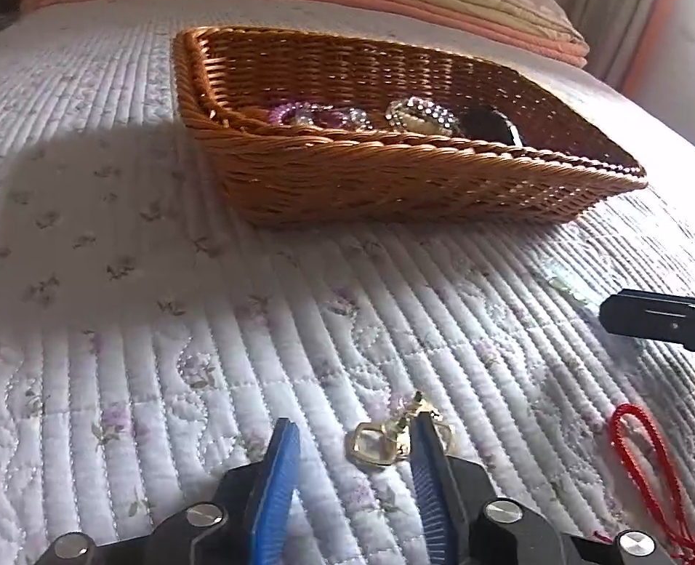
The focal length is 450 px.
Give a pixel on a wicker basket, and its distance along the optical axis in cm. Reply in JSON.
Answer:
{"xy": [415, 187], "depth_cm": 20.5}

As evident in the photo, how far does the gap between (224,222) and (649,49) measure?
2.23 metres

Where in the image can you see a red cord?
[648,471]

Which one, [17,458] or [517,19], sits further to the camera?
[517,19]

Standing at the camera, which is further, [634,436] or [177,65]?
[177,65]

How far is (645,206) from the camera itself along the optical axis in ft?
1.25

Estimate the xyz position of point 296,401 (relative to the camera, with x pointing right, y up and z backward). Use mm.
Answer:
(-17, -40, -145)

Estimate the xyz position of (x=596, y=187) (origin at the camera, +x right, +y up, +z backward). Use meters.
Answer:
(0.149, 0.060, -0.237)

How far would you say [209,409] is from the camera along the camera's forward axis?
5.33 inches

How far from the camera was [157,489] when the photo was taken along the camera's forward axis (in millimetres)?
112

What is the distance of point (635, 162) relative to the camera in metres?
0.26

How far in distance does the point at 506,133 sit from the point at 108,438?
0.803 feet

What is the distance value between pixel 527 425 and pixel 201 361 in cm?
12.4

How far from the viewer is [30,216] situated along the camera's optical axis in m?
0.18

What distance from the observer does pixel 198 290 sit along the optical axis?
0.567 feet

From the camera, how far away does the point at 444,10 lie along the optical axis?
109.3cm

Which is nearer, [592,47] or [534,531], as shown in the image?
[534,531]

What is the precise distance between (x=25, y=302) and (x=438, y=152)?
0.18 metres

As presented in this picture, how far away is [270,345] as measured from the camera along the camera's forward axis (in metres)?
0.16
